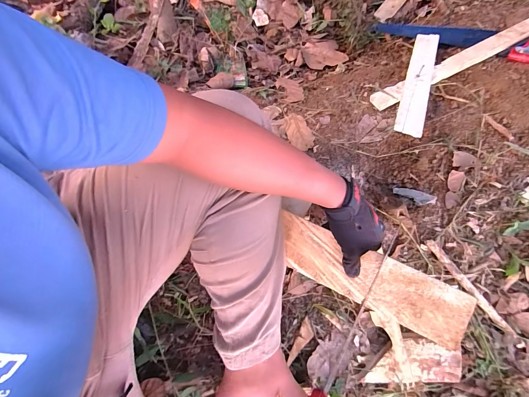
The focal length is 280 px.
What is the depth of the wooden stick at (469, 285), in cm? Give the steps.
Edges: (427, 240), (513, 337)
Real size ≈ 26.5 cm
Size in pixels = √((513 - 427)² + (337 - 240)²) = 130 px
Distance = focal length × real size / size in pixels = 280 × 26.5 / 130 = 57.1 cm
